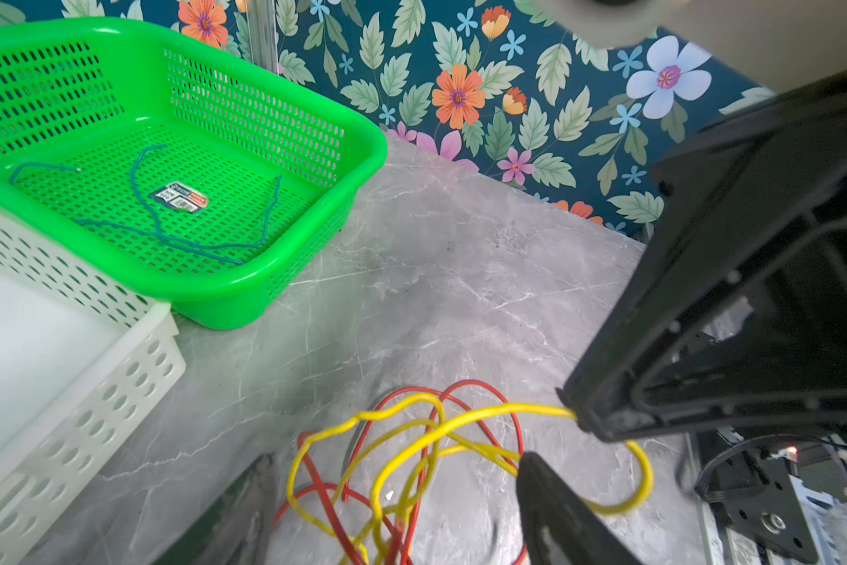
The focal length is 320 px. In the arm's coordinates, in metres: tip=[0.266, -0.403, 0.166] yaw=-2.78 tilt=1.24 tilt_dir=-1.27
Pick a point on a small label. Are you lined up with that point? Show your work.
Small label: pixel (175, 196)
Going straight down, the gripper lands at: (362, 548)
Gap right in the image ≈ -0.233 m
Gap up in the image ≈ 0.283 m
Image right, in the arm's axes = (cos(yaw), sin(yaw)) = (cos(-2.78), sin(-2.78)) = (-0.935, -0.354)
Image up, in the arm's axes = (-sin(yaw), cos(yaw)) = (0.354, -0.935)
Move = gap right × image right + gap up × image up = -0.233 × (-0.935, -0.354) + 0.283 × (0.354, -0.935) = (0.318, -0.182) m
Target = tip + move = (0.266, -0.403) + (0.318, -0.182) = (0.584, -0.585) m
Length of the move = √(0.318² + (-0.182)²) = 0.366 m
Lined up (within 0.02 m)? 0.366 ≥ 0.02, so no
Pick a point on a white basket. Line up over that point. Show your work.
White basket: pixel (89, 337)
Going straight down, the gripper lands at: (362, 548)
Gap right in the image ≈ -0.221 m
Gap up in the image ≈ 0.115 m
Image right, in the arm's axes = (cos(yaw), sin(yaw)) = (cos(-2.78), sin(-2.78)) = (-0.935, -0.354)
Image up, in the arm's axes = (-sin(yaw), cos(yaw)) = (0.354, -0.935)
Move = gap right × image right + gap up × image up = -0.221 × (-0.935, -0.354) + 0.115 × (0.354, -0.935) = (0.247, -0.029) m
Target = tip + move = (0.266, -0.403) + (0.247, -0.029) = (0.513, -0.432) m
Length of the move = √(0.247² + (-0.029)²) = 0.249 m
Lined up before moving (within 0.02 m)? 0.249 ≥ 0.02, so no
